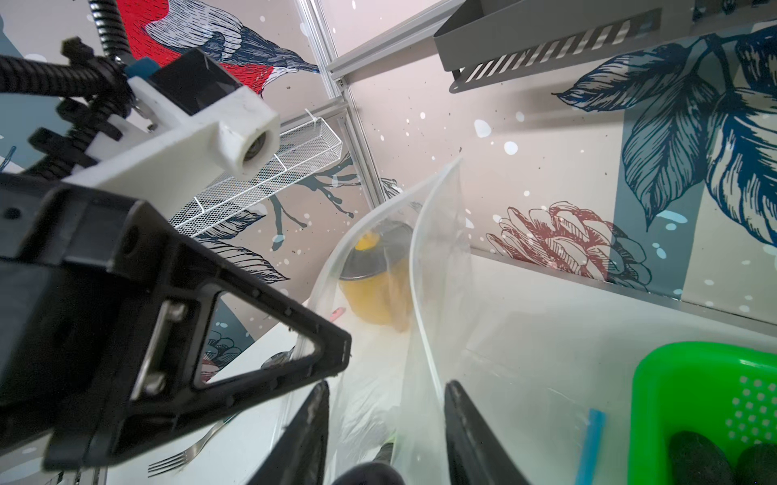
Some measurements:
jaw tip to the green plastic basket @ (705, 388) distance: 34.0 cm.
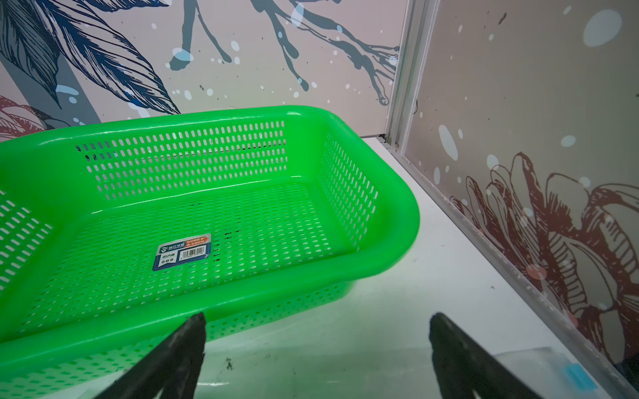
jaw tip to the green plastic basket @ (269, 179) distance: 26.4 cm.
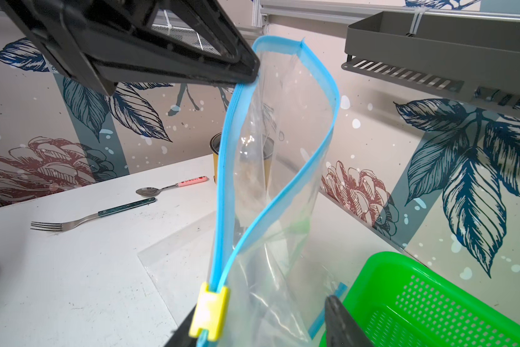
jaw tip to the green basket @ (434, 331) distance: 41.4 cm.
